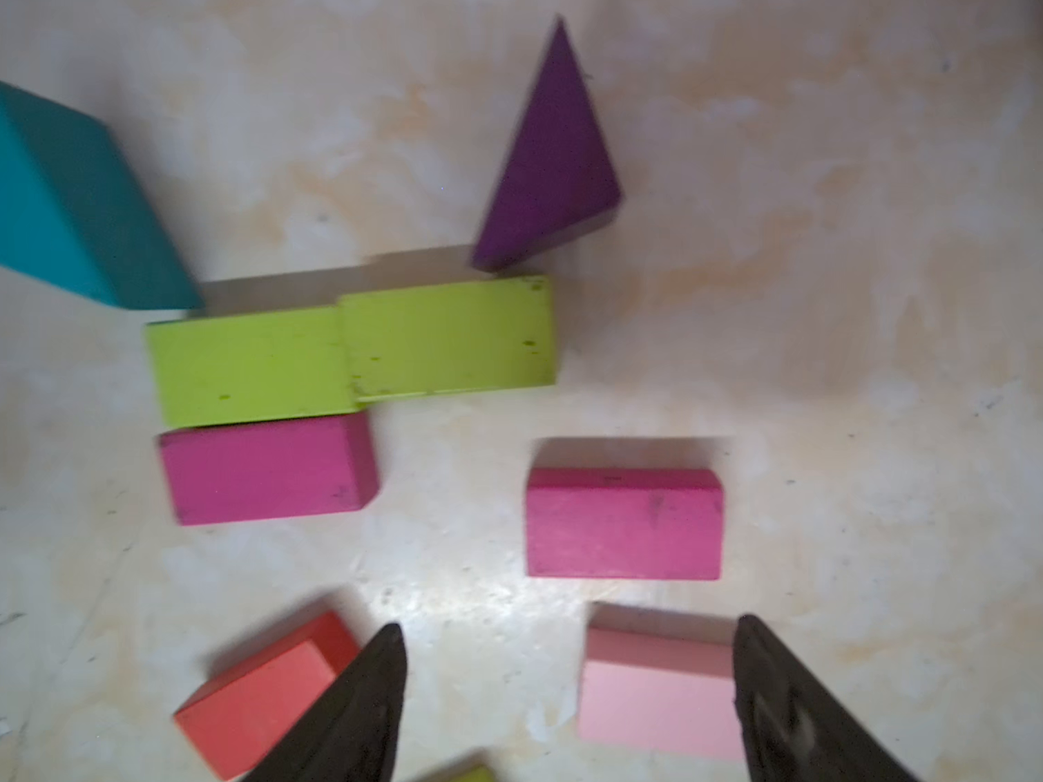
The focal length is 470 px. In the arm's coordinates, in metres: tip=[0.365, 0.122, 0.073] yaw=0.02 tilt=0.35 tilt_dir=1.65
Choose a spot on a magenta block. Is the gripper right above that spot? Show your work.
Magenta block: at (612, 523)
Spot straight below the gripper: (568, 552)
Offset right in the image ≈ 0.013 m
Offset up in the image ≈ 0.009 m
Image right, in the arm's axes = (cos(yaw), sin(yaw)) = (cos(0.02), sin(0.02)) = (1.000, 0.020)
Image up, in the arm's axes = (-sin(yaw), cos(yaw)) = (-0.020, 1.000)
Move = offset right × image right + offset up × image up = 0.013 × (1.000, 0.020) + 0.009 × (-0.020, 1.000) = (0.013, 0.009) m
New position = tip + move = (0.365, 0.122) + (0.013, 0.009) = (0.378, 0.131) m
Distance to move = √(0.013² + 0.009²) = 0.016 m
Lined up (within 0.02 m)? 0.016 < 0.02, so yes
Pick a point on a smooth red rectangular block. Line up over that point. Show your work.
Smooth red rectangular block: at (239, 713)
Spot straight below the gripper: (568, 552)
Offset right in the image ≈ -0.111 m
Offset up in the image ≈ -0.058 m
Image right, in the arm's axes = (cos(yaw), sin(yaw)) = (cos(0.02), sin(0.02)) = (1.000, 0.020)
Image up, in the arm's axes = (-sin(yaw), cos(yaw)) = (-0.020, 1.000)
Move = offset right × image right + offset up × image up = -0.111 × (1.000, 0.020) + (-0.058) × (-0.020, 1.000) = (-0.110, -0.060) m
New position = tip + move = (0.365, 0.122) + (-0.110, -0.060) = (0.255, 0.062) m
Distance to move = √((-0.110)² + (-0.060)²) = 0.125 m
Lined up before the move (within 0.02 m)? 0.125 ≥ 0.02, so no
